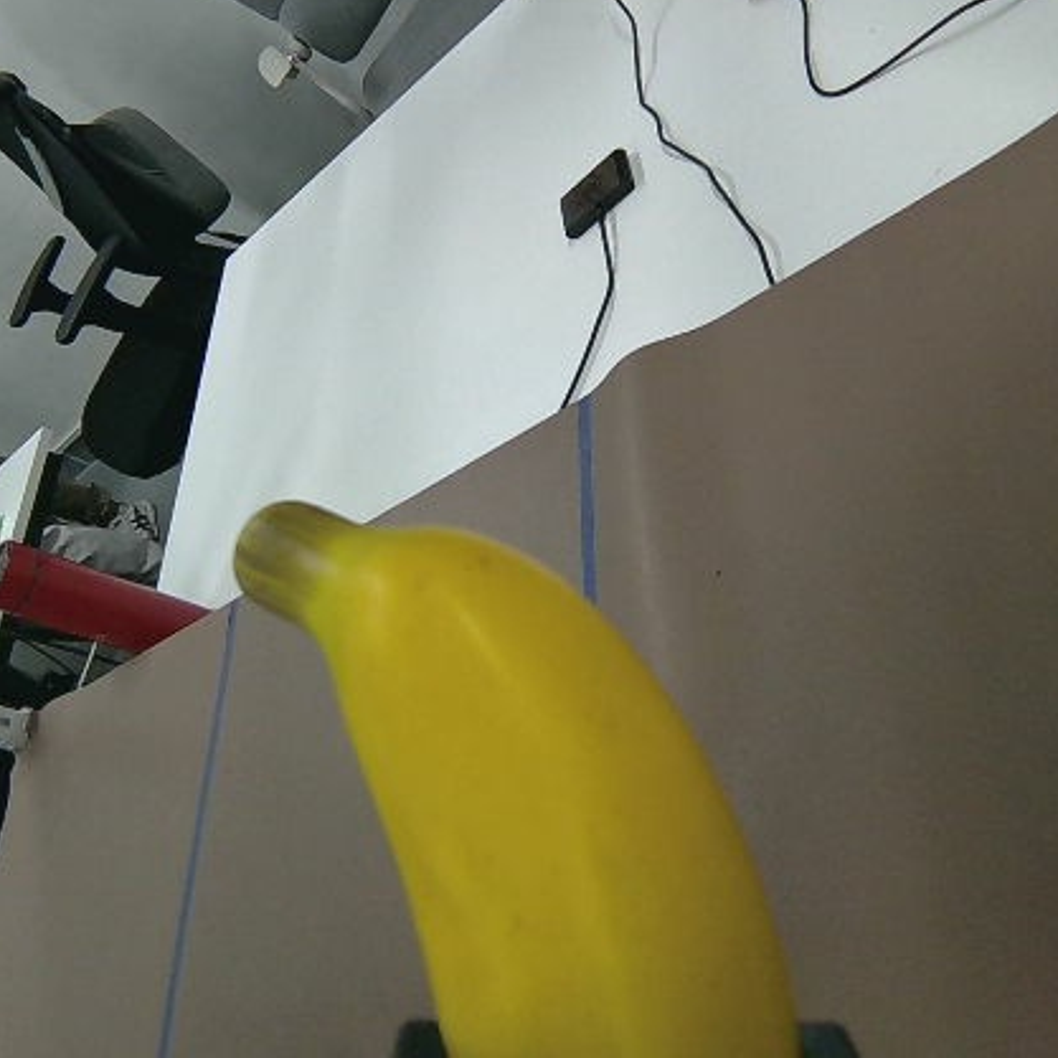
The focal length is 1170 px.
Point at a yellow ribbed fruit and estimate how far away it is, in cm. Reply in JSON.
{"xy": [574, 861], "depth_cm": 12.2}
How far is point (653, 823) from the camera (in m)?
0.124
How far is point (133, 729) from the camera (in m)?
1.014
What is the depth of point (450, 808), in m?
0.132
